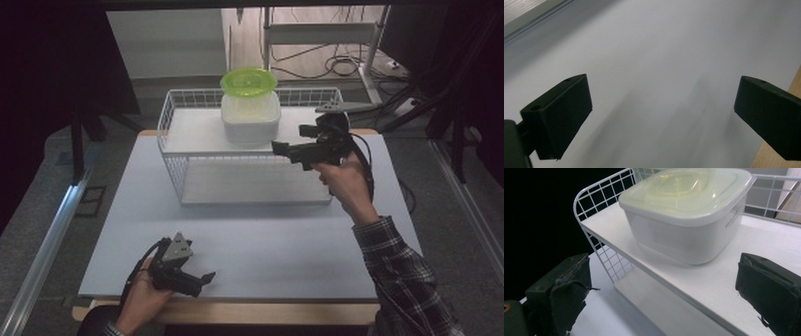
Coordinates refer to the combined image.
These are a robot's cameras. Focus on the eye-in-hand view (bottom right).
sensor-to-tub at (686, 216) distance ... 13 centimetres
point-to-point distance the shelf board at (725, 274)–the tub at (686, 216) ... 7 centimetres
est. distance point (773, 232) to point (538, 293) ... 23 centimetres
